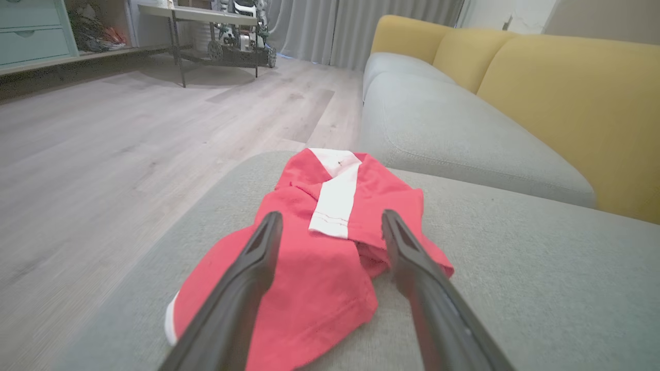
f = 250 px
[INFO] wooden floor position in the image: (102, 155)
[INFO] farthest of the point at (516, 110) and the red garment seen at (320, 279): The point at (516, 110)
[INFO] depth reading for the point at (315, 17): 3145mm
